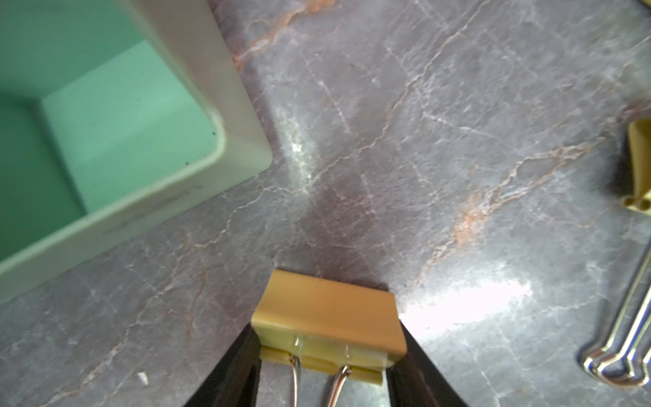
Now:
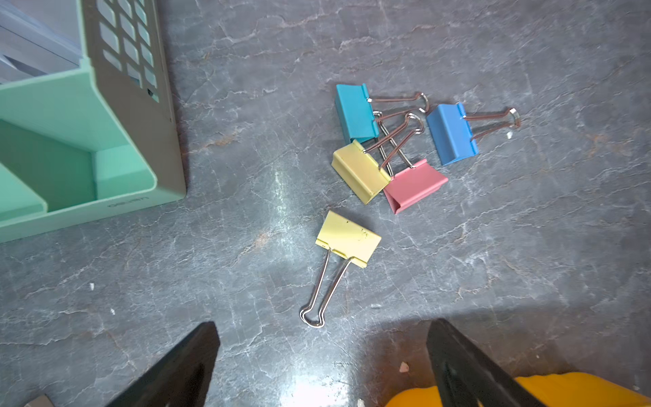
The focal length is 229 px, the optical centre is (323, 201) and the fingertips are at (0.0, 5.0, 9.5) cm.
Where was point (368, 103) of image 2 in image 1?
out of view
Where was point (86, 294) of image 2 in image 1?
[138, 393]
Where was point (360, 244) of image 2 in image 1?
out of view
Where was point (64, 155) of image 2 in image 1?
out of view
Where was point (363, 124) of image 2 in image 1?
out of view
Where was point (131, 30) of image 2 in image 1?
out of view
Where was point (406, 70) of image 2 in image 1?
out of view
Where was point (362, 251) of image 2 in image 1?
out of view
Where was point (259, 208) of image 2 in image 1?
[450, 151]
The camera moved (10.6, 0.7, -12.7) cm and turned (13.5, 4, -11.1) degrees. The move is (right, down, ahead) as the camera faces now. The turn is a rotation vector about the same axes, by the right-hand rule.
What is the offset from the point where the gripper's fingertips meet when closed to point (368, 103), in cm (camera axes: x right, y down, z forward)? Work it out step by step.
Same point in image 1: out of view, so can't triangulate
Estimated depth: about 22.6 cm
Right of the camera: about 4.5 cm
Down from the camera: about -9.1 cm
Offset = (right, down, depth) - fingertips = (4.5, -9.1, 22.6) - (0.0, 5.0, 9.5) = (4.5, -14.1, 13.1) cm
Between the fingers? no
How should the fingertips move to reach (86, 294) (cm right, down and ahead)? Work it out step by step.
Same point in image 1: (138, 393)
Lens distortion: small
With the camera's turn undone = (138, 393) rotated by (-13.5, -4, 11.1) degrees = (0, 471)
Disparity in y = 471 - 294 = 177 px
Pixels from centre = 471 - 201 = 270 px
Depth = (focal length * move down - pixels from centre * move ahead) / disparity = (229 * 0.7 - 270 * (-12.7)) / 177 = (160.3 - (-3429)) / 177 = 3589.3 / 177 = 20.3 cm
Right of the camera: about -21.2 cm
Down from the camera: about 7.8 cm
Offset = (right, down, depth) - fingertips = (-21.2, 7.8, 20.3) - (0.0, 5.0, 9.5) = (-21.2, 2.8, 10.8) cm
Between the fingers? no
